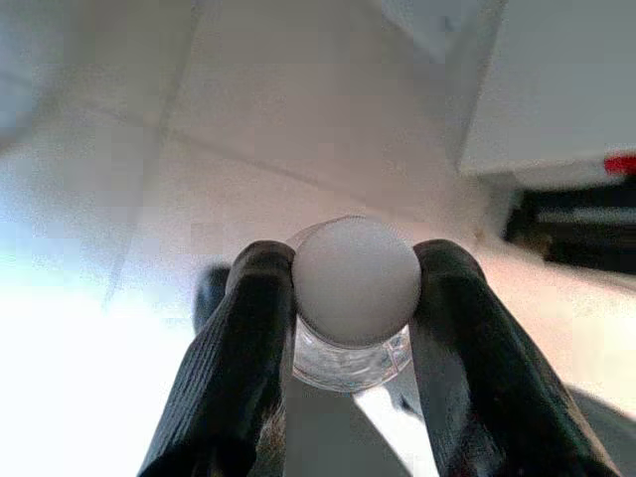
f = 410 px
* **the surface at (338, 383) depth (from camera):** 11.6 cm.
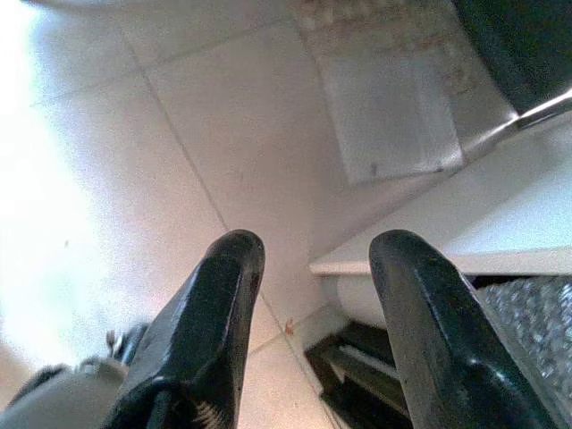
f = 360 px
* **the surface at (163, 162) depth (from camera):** 67.7 cm.
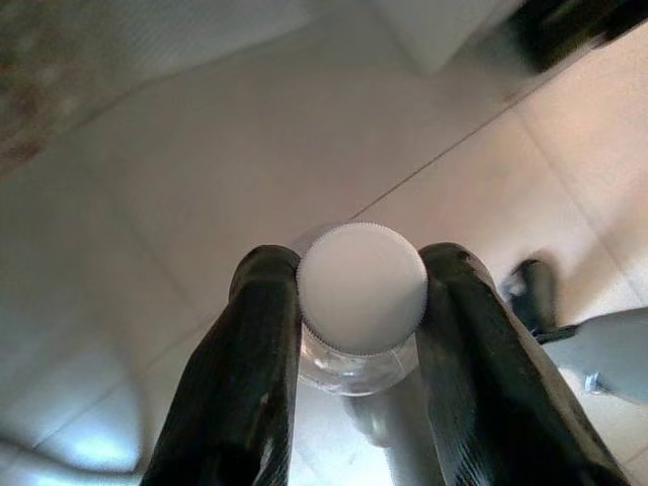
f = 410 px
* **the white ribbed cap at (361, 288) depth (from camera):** 8.5 cm.
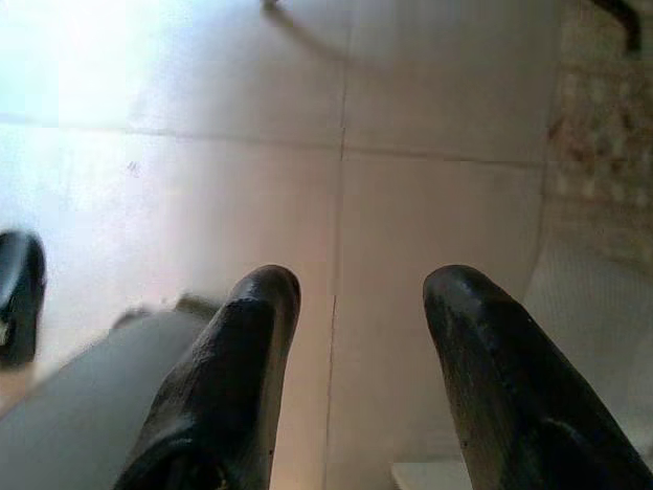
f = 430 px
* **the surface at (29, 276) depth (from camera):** 58.5 cm.
